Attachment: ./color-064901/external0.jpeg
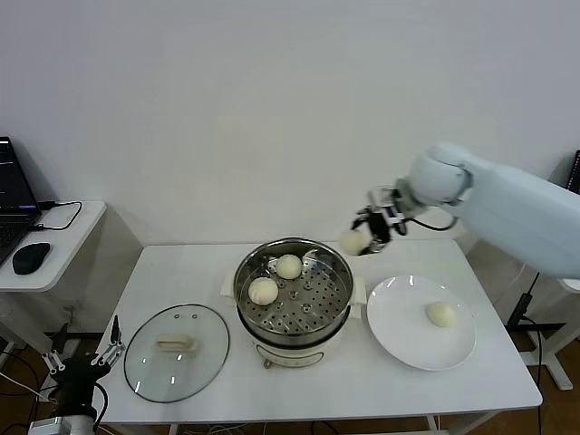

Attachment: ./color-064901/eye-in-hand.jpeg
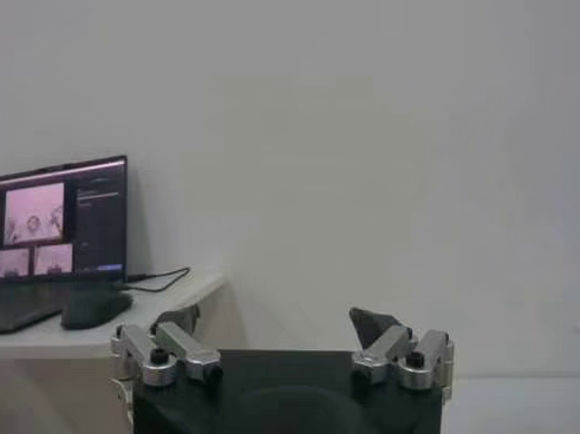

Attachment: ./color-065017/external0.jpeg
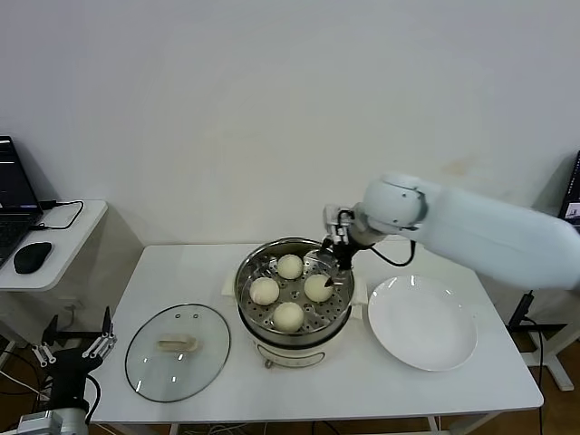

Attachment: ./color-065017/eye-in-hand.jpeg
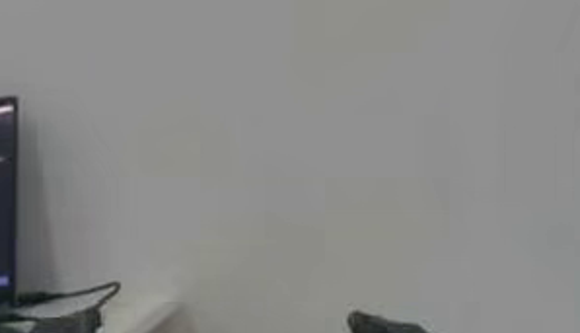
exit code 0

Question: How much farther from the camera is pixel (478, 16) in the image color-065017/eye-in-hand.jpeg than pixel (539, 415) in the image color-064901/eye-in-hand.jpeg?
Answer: 5.3 inches

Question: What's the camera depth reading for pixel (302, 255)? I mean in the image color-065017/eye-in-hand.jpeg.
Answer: 27.8 inches

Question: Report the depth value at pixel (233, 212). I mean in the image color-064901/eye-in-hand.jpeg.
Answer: 28.9 inches

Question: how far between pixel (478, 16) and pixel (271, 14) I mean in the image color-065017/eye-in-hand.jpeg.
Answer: 8.4 inches

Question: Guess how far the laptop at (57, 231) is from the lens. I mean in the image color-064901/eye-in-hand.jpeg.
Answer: 30.0 inches

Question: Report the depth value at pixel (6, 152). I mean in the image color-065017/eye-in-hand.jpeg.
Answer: 28.8 inches

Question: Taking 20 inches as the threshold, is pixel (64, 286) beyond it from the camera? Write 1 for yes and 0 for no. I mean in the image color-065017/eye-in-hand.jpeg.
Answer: 1

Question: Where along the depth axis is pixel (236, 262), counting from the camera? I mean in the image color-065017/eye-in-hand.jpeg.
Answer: 28.3 inches

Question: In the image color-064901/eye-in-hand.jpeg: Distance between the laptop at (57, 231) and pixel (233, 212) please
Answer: 14.7 inches

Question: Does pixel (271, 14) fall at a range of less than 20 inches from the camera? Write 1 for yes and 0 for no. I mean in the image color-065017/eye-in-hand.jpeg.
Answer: 0

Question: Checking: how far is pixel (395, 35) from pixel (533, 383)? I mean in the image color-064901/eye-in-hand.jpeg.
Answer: 23.4 inches

